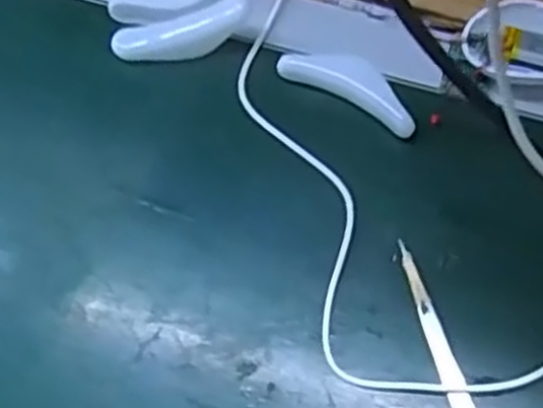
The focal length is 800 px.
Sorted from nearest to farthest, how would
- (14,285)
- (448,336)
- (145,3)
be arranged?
(448,336) → (14,285) → (145,3)

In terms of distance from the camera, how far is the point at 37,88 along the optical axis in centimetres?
49.4

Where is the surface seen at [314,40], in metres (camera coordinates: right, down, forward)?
(0.027, -0.102, 0.497)

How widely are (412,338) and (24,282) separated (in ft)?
0.713

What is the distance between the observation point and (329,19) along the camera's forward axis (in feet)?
1.643

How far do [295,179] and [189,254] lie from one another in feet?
0.243

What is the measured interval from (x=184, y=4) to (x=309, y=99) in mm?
98

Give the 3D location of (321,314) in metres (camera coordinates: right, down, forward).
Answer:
(0.027, 0.060, 0.430)

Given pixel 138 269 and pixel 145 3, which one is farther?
pixel 145 3

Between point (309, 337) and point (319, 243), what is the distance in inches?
2.08

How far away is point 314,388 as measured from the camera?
1.371ft

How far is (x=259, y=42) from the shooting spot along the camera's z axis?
494 mm

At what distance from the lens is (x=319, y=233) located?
44.5cm

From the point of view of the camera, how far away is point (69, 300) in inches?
17.60

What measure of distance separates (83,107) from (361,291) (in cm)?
20.0

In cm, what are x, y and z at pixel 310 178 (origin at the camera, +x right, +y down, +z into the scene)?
(2.2, -1.5, 45.7)

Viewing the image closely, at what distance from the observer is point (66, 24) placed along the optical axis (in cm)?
50.4

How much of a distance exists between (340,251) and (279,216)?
4.1cm

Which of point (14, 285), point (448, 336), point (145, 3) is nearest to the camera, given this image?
point (448, 336)

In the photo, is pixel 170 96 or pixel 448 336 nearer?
pixel 448 336

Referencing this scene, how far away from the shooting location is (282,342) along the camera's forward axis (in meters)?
0.430

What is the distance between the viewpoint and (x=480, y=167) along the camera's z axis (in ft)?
1.479

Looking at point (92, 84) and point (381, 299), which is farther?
point (92, 84)
